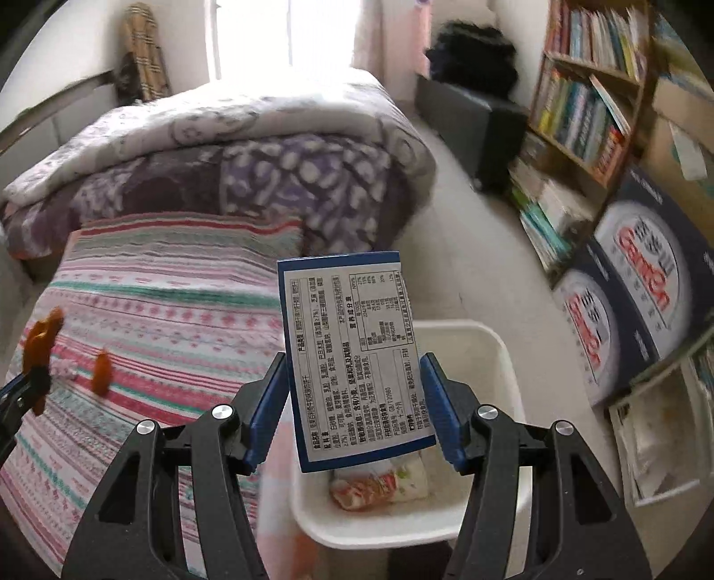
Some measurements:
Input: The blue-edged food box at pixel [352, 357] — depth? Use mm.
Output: 112 mm
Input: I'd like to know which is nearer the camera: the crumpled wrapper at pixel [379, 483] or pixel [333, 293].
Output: pixel [333, 293]
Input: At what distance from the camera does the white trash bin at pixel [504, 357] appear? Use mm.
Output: 268 mm
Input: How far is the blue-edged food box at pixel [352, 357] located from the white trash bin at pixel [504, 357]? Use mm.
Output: 231 mm
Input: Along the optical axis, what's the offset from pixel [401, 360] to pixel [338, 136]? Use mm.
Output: 298 mm
